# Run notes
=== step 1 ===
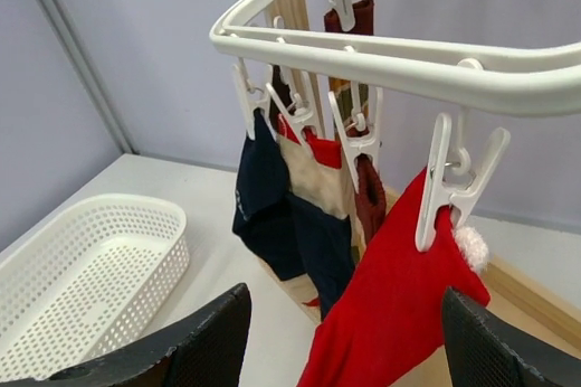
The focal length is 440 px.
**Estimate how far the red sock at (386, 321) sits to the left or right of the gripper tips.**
right 1.7 centimeters

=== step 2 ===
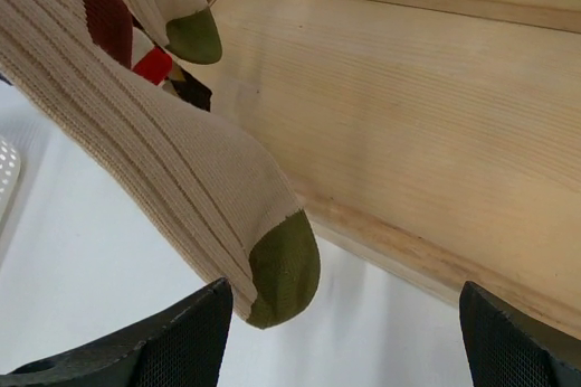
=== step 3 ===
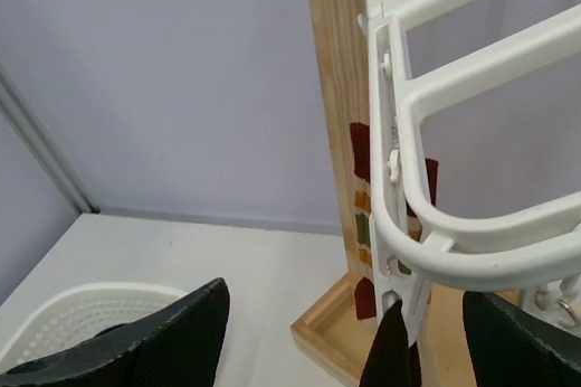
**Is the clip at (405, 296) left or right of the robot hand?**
right

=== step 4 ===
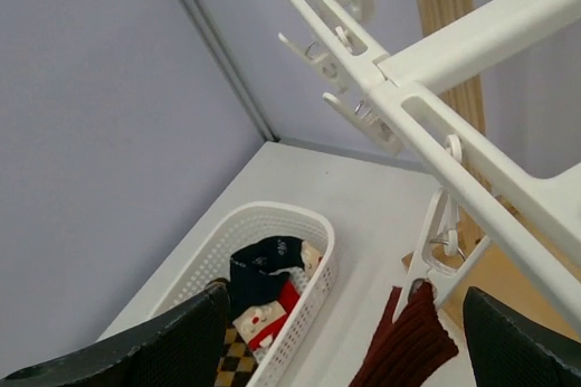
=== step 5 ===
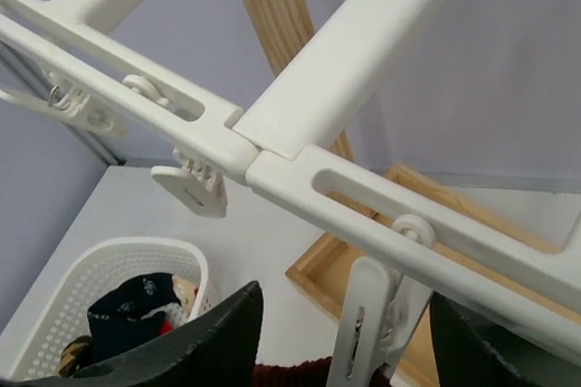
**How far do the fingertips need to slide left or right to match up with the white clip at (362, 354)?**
right 0.6 centimeters

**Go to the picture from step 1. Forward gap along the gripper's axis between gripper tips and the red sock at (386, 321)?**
1.2 centimeters

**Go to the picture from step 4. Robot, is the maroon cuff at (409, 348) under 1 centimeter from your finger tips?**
nope

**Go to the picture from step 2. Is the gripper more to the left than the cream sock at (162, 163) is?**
nope

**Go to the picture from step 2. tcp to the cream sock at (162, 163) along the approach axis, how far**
3.7 centimeters

